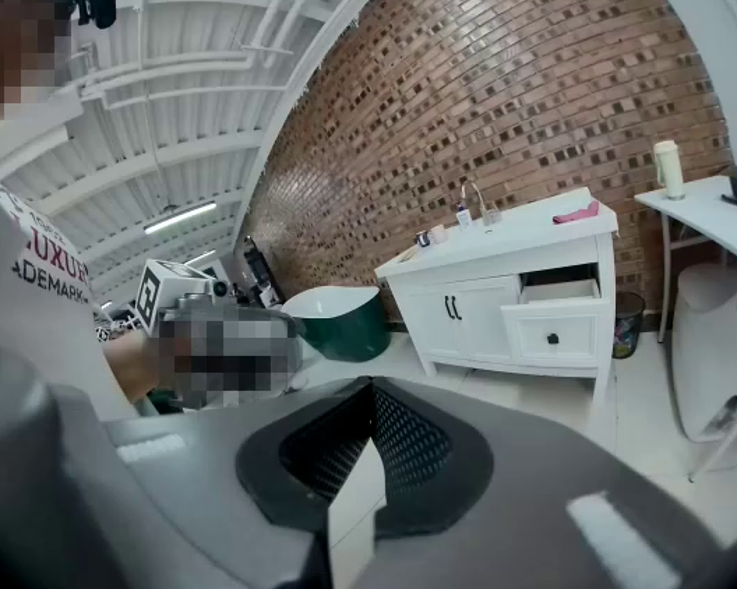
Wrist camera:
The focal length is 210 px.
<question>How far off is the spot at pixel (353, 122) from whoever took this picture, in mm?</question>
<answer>1335</answer>
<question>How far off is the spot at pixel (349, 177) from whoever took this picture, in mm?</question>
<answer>1645</answer>
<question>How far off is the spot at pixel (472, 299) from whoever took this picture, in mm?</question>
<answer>853</answer>
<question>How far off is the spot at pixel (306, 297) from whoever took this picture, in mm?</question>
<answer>2359</answer>
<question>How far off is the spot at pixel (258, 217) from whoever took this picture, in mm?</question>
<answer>3503</answer>
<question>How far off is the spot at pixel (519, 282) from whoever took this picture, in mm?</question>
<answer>686</answer>
